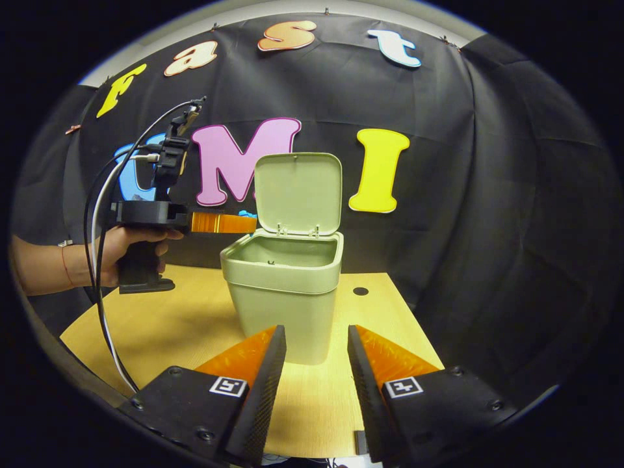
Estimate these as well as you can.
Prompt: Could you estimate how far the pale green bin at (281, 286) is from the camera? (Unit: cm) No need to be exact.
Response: About 30 cm.

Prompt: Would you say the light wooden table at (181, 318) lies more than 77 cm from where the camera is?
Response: No.

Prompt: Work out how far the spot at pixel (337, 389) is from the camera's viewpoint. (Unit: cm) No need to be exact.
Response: About 30 cm.

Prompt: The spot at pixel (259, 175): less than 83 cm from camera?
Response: Yes.

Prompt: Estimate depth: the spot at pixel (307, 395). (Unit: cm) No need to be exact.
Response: About 28 cm.

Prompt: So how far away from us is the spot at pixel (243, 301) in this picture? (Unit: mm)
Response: About 329 mm.

